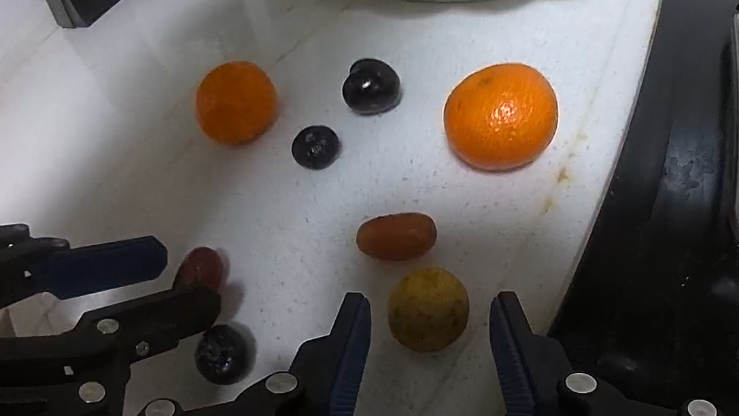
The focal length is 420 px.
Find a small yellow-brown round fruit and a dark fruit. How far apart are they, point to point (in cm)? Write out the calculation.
Small yellow-brown round fruit: pixel (429, 301), depth ≈ 12.5 cm
Dark fruit: pixel (372, 86), depth ≈ 19.1 cm
Difference across the image ≈ 8.7 cm
Depth difference = 19.1 − 12.5 = 6.6 cm
Distance = √(difference across the image² + depth difference²) = √(8.7² + 6.6²) = 10.9 cm
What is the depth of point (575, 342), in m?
0.125
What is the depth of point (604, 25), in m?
0.237
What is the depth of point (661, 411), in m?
0.066
